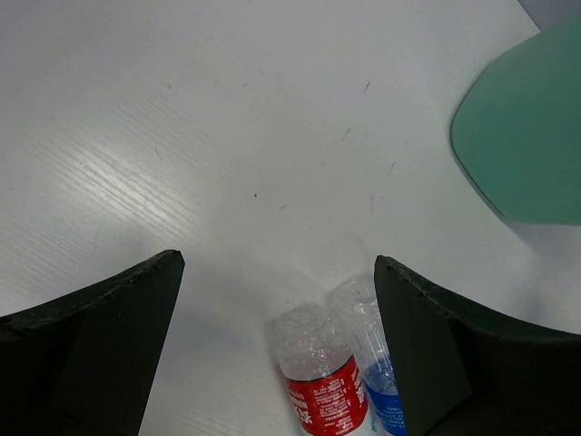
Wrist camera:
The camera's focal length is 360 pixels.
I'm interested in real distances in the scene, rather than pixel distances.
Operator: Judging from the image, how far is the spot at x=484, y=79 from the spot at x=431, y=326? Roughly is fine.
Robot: About 40 centimetres apart.
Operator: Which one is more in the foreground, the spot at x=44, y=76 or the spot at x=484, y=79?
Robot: The spot at x=44, y=76.
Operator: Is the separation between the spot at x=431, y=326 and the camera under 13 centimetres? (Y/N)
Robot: Y
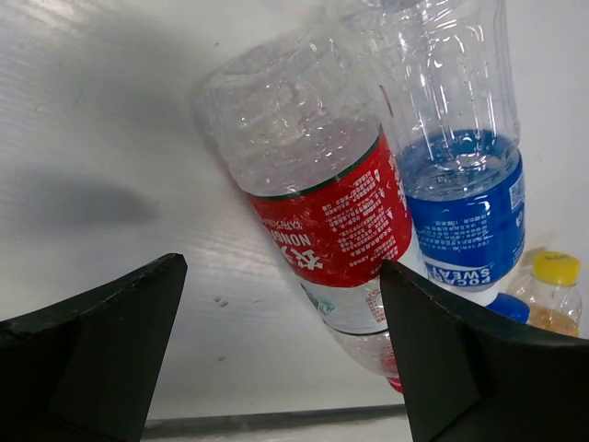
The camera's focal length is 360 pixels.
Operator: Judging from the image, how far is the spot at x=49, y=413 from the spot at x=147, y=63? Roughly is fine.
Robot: About 12 centimetres apart.
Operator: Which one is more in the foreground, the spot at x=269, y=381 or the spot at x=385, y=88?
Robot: The spot at x=385, y=88.
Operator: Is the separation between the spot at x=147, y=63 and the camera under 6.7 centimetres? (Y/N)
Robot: N
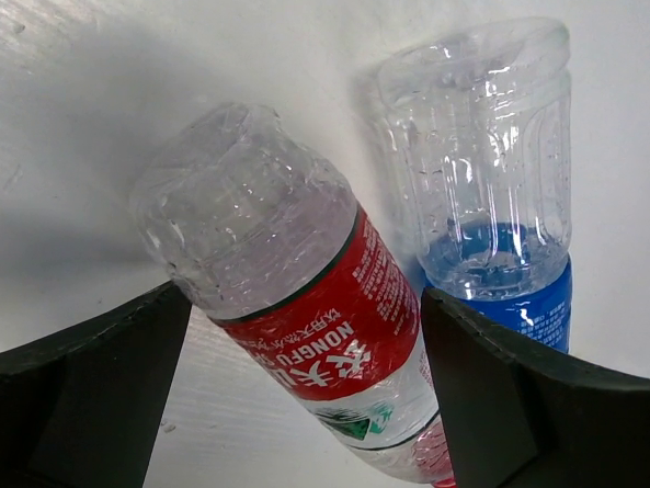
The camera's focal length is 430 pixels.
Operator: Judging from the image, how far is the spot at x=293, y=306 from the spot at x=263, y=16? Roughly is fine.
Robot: About 10 centimetres apart.
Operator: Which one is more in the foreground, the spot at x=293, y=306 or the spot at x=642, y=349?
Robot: The spot at x=293, y=306.
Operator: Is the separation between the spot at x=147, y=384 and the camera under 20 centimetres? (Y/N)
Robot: Y
